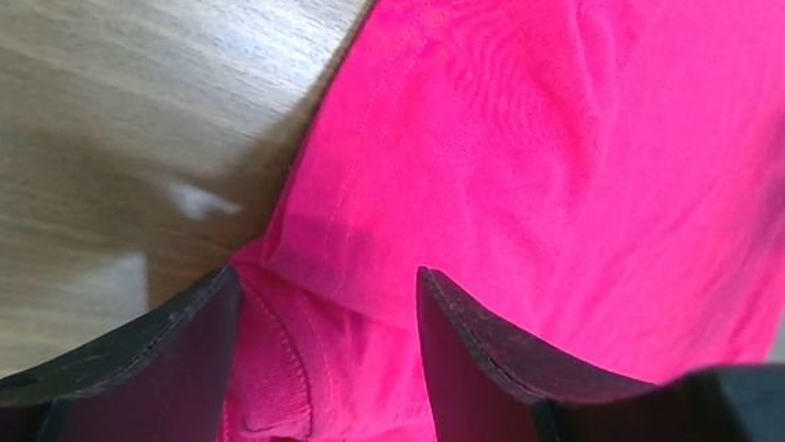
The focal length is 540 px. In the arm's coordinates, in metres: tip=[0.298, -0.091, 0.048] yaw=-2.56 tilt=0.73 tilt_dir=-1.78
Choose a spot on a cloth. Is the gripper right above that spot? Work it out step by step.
Cloth: pixel (547, 125)
Where the gripper would land: (298, 254)
Error right in the image ≈ 0.107 m
Error up in the image ≈ 0.026 m
Image right, in the arm's axes = (cos(yaw), sin(yaw)) = (cos(-2.56), sin(-2.56)) = (-0.836, -0.549)
Image up, in the arm's axes = (-sin(yaw), cos(yaw)) = (0.549, -0.836)
Move = error right × image right + error up × image up = 0.107 × (-0.836, -0.549) + 0.026 × (0.549, -0.836) = (-0.075, -0.080) m
Goal = tip + move = (0.298, -0.091) + (-0.075, -0.080) = (0.223, -0.171) m
Length of the move = √((-0.075)² + (-0.080)²) = 0.110 m
Lined up (within 0.02 m)? 0.110 ≥ 0.02, so no
